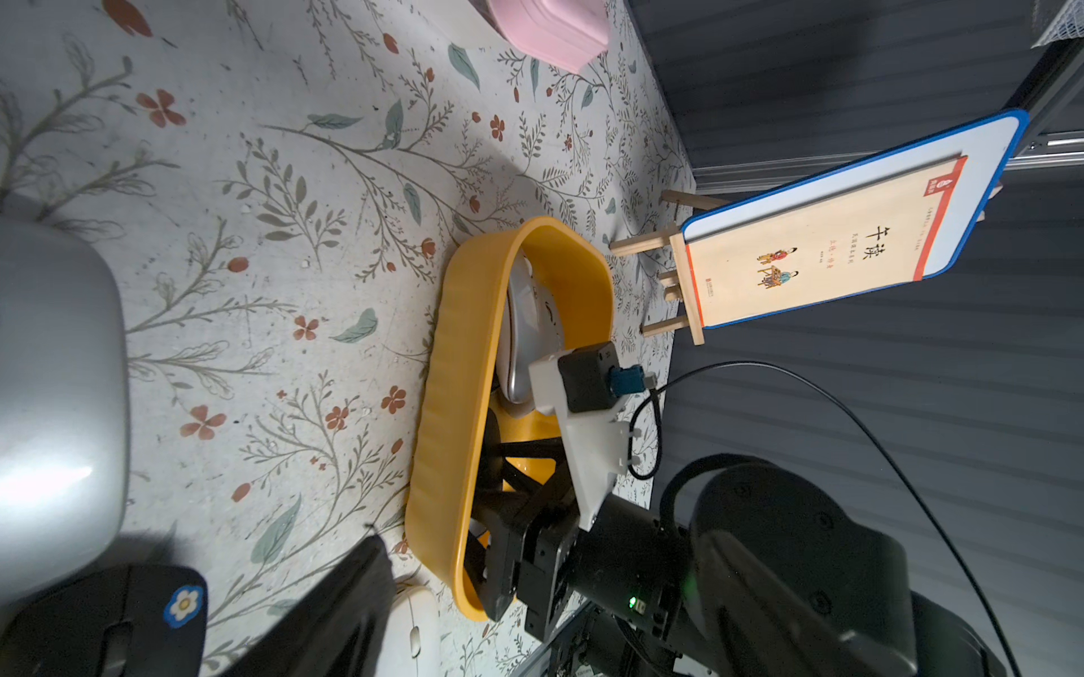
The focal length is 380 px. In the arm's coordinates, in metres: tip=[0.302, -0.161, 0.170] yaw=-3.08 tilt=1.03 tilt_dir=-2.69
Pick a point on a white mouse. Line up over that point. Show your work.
White mouse: pixel (412, 633)
Where the gripper would land: (266, 428)
Offset right in the image ≈ 0.062 m
Offset up in the image ≈ -0.143 m
Image right, in the arm's axes = (cos(yaw), sin(yaw)) = (cos(-3.08), sin(-3.08)) = (-0.998, -0.062)
Image up, in the arm's axes = (-sin(yaw), cos(yaw)) = (0.062, -0.998)
Move = offset right × image right + offset up × image up = 0.062 × (-0.998, -0.062) + (-0.143) × (0.062, -0.998) = (-0.071, 0.139) m
New position = tip + move = (0.302, -0.161) + (-0.071, 0.139) = (0.231, -0.022) m
Distance to move = √((-0.071)² + 0.139²) = 0.156 m
Lined up to begin with (within 0.02 m)? 0.156 ≥ 0.02, so no
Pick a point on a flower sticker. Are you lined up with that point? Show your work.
Flower sticker: pixel (186, 602)
Where the gripper would land: (266, 428)
Offset right in the image ≈ -0.038 m
Offset up in the image ≈ -0.052 m
Image right, in the arm's axes = (cos(yaw), sin(yaw)) = (cos(-3.08), sin(-3.08)) = (-0.998, -0.062)
Image up, in the arm's axes = (-sin(yaw), cos(yaw)) = (0.062, -0.998)
Move = offset right × image right + offset up × image up = -0.038 × (-0.998, -0.062) + (-0.052) × (0.062, -0.998) = (0.035, 0.054) m
New position = tip + move = (0.302, -0.161) + (0.035, 0.054) = (0.337, -0.107) m
Distance to move = √(0.035² + 0.054²) = 0.064 m
Lined up (within 0.02 m)? 0.064 ≥ 0.02, so no
